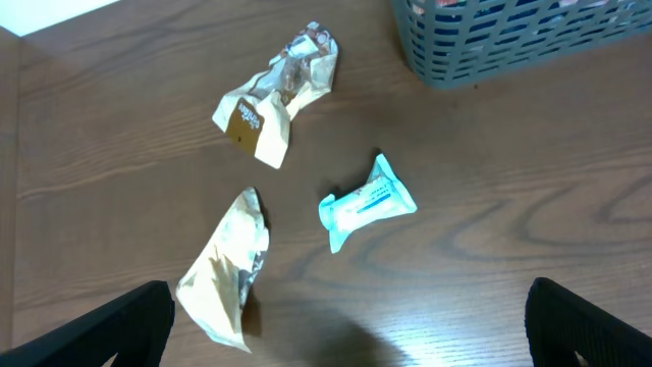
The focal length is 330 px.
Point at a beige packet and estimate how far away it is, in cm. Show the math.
Position in the image: (216, 283)
Edge pixels: (210, 338), (233, 202)
Apparent span = √((233 - 210)² + (338 - 202)²) = 138 px
Real span ≈ 18.0 cm
Depth = focal length · real span / apparent span = 330 · 18.0 / 138 = 43.0 cm
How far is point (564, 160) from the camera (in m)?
0.419
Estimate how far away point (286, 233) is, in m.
0.475
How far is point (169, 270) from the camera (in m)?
0.502
